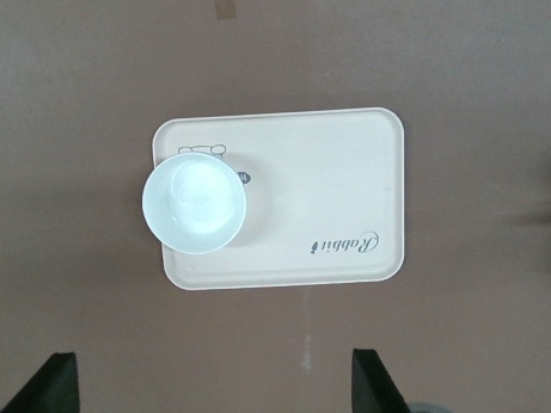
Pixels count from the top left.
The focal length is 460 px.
[INFO] point-to-point distance the bowl located at (x=196, y=204)–pixel (x=183, y=145): 76 mm
[INFO] pixel (x=187, y=382)–pixel (x=155, y=1) distance: 497 mm
[INFO] the bowl located at (x=196, y=204) distance from lens: 566 mm
[INFO] lens-to-pixel (x=187, y=382) distance: 639 mm
[INFO] pixel (x=390, y=217) camera distance: 597 mm
[INFO] pixel (x=99, y=159) observed depth: 566 mm
